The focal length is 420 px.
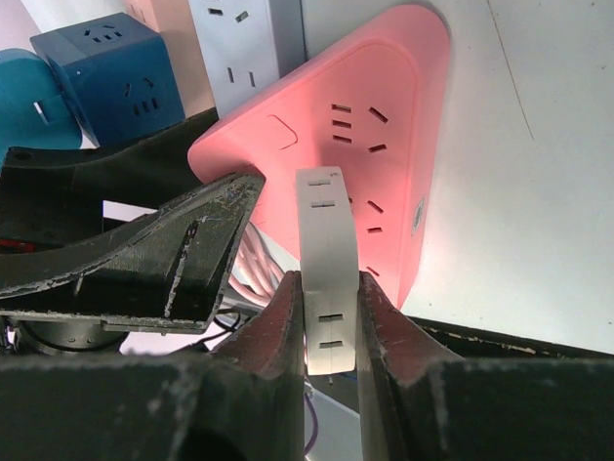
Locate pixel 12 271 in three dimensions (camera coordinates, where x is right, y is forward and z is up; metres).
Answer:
(-0.116, 0.173, -0.016)

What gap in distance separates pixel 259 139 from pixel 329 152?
34 millimetres

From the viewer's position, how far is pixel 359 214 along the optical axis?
0.573 feet

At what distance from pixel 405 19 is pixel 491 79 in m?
0.035

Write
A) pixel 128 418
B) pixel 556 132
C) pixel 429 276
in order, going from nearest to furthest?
1. pixel 128 418
2. pixel 556 132
3. pixel 429 276

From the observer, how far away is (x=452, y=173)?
0.172m

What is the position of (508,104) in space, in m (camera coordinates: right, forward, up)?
(0.068, 0.138, 0.043)

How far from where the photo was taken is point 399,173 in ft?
0.500

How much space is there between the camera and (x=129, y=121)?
269 millimetres

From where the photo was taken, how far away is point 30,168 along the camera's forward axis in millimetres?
223

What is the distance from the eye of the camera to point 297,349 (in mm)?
83

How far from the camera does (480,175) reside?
0.162 metres

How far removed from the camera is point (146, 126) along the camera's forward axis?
27.9cm

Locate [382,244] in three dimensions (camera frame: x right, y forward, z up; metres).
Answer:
(0.033, 0.179, -0.006)

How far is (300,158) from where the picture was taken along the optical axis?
17.4 centimetres

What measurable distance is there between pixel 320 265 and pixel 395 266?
74 mm

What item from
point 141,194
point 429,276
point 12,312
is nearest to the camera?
point 12,312

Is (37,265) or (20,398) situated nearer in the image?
(20,398)

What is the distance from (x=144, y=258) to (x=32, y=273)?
0.042m

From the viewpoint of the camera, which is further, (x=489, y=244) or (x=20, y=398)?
(x=489, y=244)

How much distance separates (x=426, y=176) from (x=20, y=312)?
17.0 centimetres

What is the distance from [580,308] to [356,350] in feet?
0.307

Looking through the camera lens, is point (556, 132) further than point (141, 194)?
No
